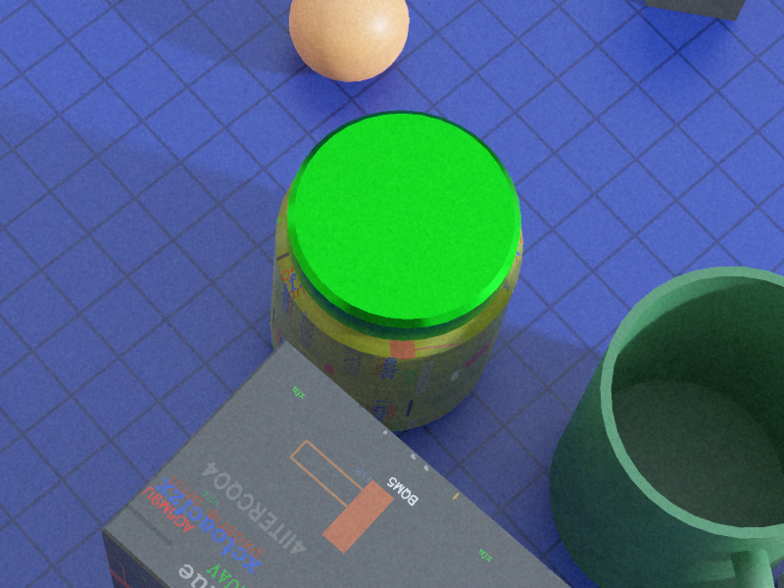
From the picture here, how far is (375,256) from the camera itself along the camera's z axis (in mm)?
613

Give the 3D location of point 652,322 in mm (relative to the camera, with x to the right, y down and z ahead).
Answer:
(76, 8, 640)

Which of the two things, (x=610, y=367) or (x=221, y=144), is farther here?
(x=221, y=144)

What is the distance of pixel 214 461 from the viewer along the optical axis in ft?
1.71

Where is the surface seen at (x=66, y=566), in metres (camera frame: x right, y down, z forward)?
(-0.101, 0.085, 0.679)

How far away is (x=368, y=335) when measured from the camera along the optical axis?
622mm

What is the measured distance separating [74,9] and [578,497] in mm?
244

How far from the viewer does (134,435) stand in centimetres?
69.5

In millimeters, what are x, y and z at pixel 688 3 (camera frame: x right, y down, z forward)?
(102, -100, 753)

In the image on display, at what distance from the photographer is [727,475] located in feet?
2.30

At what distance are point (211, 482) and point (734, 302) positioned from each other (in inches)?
7.50

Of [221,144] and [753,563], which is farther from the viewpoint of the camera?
[221,144]

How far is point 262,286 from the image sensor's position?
715 mm

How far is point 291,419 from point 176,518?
36 mm

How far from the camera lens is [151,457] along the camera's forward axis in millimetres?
693

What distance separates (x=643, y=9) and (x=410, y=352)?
196 millimetres

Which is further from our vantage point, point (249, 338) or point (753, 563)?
point (249, 338)

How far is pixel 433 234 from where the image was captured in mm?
617

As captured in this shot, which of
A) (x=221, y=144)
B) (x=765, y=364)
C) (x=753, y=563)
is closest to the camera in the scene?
(x=753, y=563)

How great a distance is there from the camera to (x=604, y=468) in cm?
61.5

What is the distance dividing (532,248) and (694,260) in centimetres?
5.4

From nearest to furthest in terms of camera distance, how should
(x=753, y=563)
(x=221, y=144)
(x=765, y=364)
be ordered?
(x=753, y=563), (x=765, y=364), (x=221, y=144)

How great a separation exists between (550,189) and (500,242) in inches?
4.75
